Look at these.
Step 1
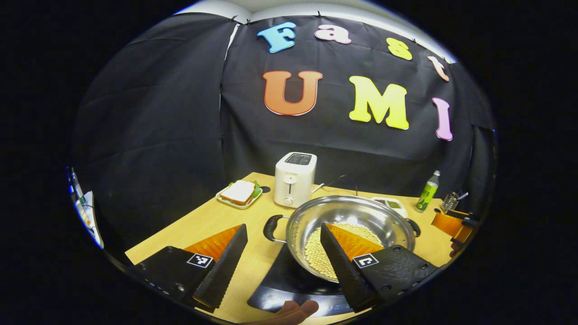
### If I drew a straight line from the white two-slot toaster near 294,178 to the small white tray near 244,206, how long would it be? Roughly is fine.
Roughly 0.18 metres.

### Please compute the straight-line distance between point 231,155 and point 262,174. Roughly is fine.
That's roughly 0.23 metres.

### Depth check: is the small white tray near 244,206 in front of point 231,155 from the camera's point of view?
yep

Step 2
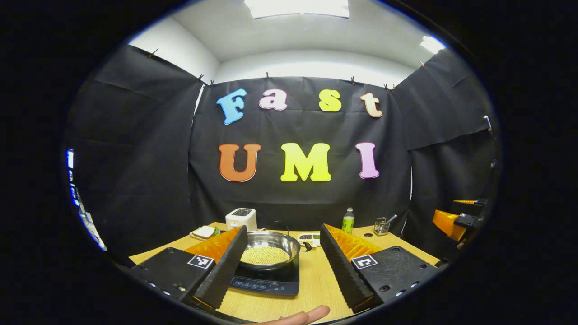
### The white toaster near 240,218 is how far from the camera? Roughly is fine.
The camera is 0.61 metres from the white toaster near 240,218.

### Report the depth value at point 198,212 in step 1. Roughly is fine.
Point 198,212 in step 1 sits about 0.36 metres away.

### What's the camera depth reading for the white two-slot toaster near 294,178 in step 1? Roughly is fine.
Close to 0.42 metres.

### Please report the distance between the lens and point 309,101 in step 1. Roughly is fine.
About 0.64 metres.

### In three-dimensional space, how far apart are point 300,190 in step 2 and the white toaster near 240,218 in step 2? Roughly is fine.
roughly 0.47 metres

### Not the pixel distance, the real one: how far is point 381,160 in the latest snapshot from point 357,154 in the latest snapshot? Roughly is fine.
They're about 0.21 metres apart.

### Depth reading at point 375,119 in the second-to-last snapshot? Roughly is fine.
It's roughly 0.61 metres from the lens.

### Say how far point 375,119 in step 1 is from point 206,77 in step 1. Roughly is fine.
Just about 0.91 metres.

